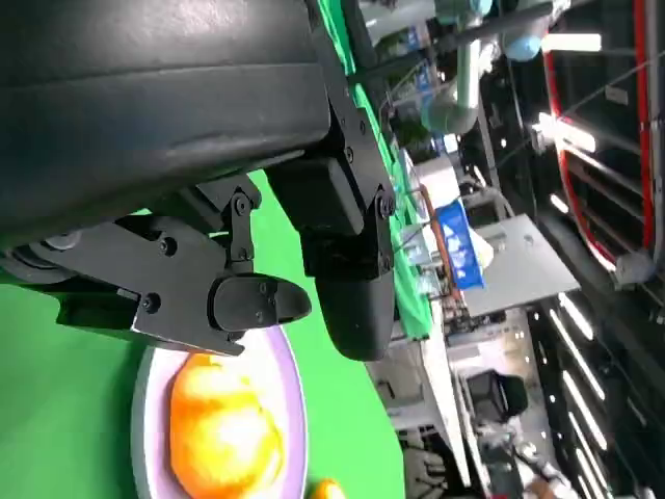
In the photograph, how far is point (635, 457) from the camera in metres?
4.869

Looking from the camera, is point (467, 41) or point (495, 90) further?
point (495, 90)

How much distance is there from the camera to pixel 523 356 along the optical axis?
19.385 feet

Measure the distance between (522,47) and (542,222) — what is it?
17.274ft

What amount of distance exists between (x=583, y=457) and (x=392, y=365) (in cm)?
362.2

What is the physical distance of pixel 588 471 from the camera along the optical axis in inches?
201.55

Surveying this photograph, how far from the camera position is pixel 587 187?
5783 millimetres

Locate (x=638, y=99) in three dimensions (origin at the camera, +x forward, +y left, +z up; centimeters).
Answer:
(395.3, -293.6, 149.0)

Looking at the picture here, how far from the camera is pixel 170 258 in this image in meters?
0.114

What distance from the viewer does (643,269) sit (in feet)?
14.708

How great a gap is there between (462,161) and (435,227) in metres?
6.036

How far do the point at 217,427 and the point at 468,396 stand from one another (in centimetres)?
323.5

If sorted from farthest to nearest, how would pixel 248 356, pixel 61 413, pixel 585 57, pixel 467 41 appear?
1. pixel 585 57
2. pixel 467 41
3. pixel 248 356
4. pixel 61 413

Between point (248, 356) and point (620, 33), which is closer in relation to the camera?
point (248, 356)

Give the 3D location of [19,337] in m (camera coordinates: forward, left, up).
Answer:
(0.181, 0.143, -0.039)

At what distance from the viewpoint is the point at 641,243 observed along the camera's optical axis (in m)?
4.822

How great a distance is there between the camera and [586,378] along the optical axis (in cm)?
533.1

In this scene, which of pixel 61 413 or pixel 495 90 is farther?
pixel 495 90

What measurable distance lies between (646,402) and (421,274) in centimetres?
505.9

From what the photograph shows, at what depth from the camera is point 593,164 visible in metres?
5.245

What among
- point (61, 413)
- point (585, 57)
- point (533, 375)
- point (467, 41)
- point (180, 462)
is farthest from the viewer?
point (533, 375)

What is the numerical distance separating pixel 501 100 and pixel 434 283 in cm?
627.3

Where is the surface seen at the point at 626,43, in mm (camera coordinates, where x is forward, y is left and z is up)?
(4155, -2957, 2145)
